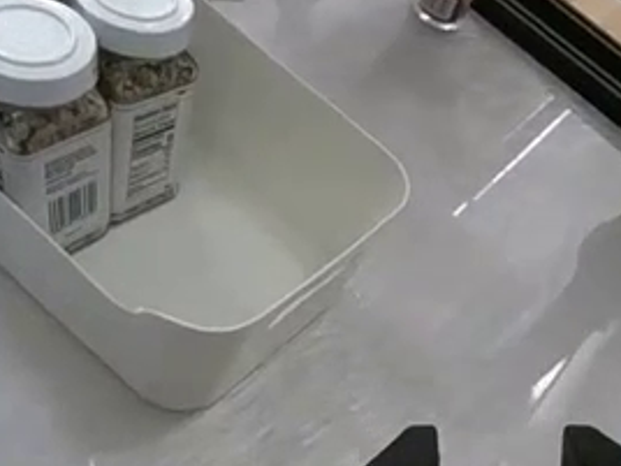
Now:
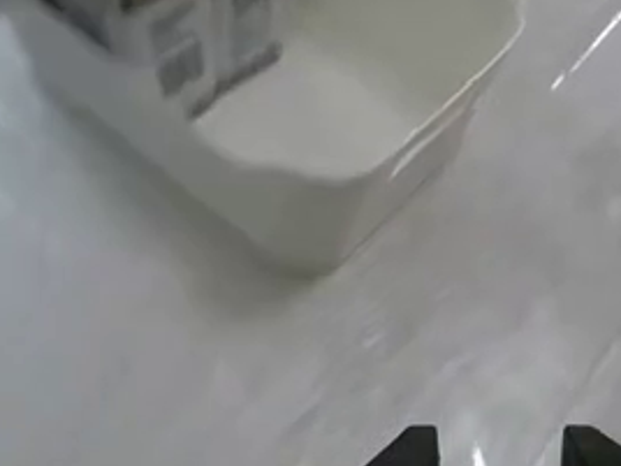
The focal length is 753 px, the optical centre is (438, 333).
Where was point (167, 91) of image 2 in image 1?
[56, 226]
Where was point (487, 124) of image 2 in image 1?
[372, 273]
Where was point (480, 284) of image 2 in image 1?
[352, 429]
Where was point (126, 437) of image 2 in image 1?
out of view
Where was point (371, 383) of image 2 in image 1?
out of view
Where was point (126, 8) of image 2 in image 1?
[22, 149]
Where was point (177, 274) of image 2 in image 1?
[43, 404]
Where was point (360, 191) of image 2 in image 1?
[237, 341]
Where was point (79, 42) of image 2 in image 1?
out of view
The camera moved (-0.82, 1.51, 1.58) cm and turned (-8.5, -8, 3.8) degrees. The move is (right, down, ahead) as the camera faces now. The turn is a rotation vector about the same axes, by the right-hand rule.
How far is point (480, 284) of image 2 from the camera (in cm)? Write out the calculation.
Same point in image 1: (352, 429)
Lens distortion: small
Without the rotation = (352, 429) rotated by (8.5, 8, -3.8) degrees = (461, 318)
Shift in y = 318 - 284 = 34 px
Pixels from centre = 318 - 333 = -15 px
Depth = (focal length × move down - pixels from centre × move ahead) / shift = (753 × 1.51 - (-15) × 1.58) / 34 = (1137.03 - (-23.7)) / 34 = 1160.73 / 34 = 34.1 cm
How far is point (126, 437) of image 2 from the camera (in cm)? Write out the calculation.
Same point in image 1: out of view, so can't triangulate
Depth by eye ≈ 27.3 cm
